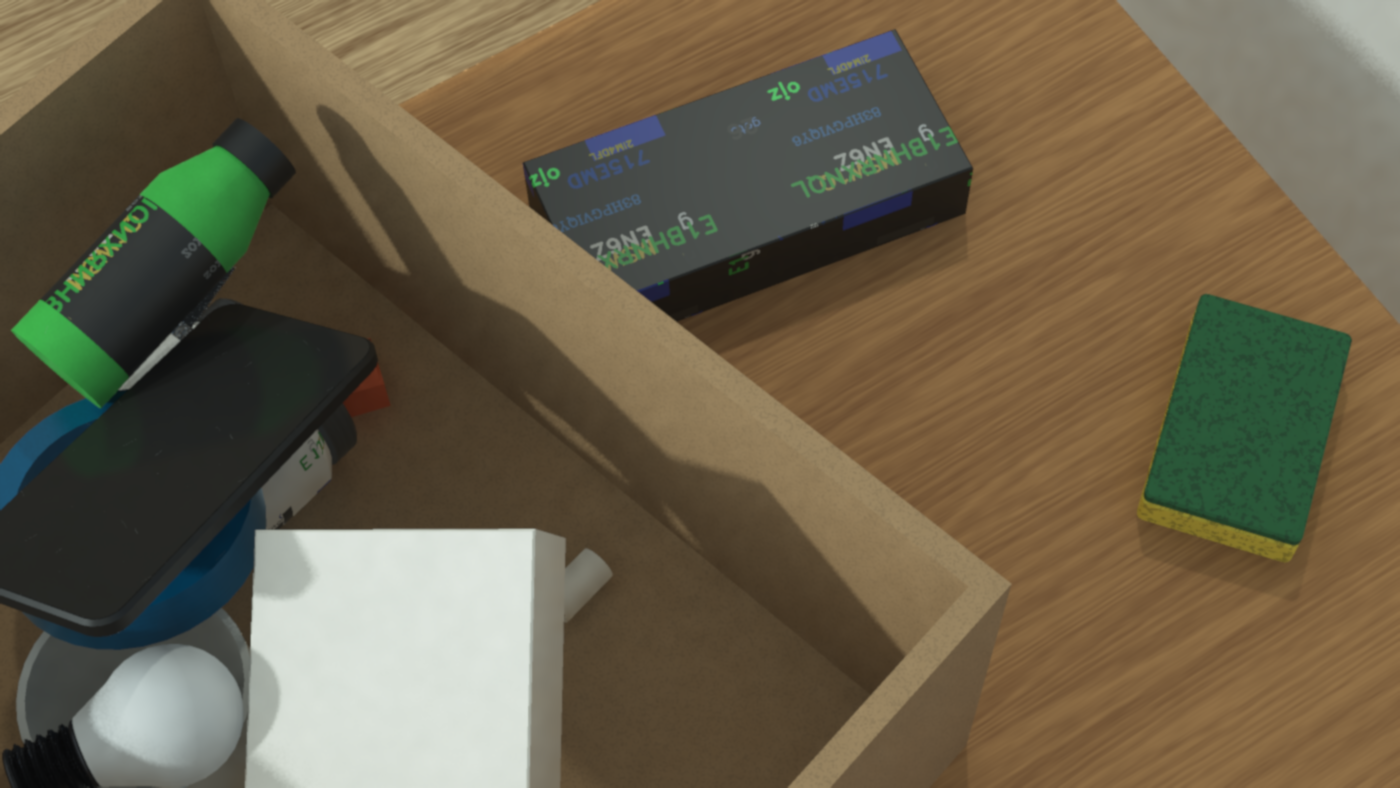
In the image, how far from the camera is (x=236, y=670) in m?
0.906

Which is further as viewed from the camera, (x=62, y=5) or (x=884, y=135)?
(x=62, y=5)

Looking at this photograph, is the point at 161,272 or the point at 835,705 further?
the point at 835,705

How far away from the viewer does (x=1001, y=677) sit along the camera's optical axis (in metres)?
0.930

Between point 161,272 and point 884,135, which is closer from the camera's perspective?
point 161,272

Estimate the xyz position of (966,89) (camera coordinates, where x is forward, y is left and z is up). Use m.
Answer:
(1.058, -0.122, 0.140)

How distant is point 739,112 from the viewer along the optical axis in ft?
3.305

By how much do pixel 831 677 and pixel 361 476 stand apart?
21.5cm

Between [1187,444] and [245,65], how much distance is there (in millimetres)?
411

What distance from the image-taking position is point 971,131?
104.8 centimetres

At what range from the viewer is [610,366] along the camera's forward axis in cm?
86.3

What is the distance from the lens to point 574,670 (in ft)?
3.054

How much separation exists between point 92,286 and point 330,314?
7.21 inches

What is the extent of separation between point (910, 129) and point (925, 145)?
0.41 inches

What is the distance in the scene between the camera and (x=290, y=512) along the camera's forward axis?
92.2cm

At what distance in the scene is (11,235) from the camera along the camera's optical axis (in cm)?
89.5

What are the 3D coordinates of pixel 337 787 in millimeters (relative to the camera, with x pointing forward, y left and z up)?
(787, 124, -134)
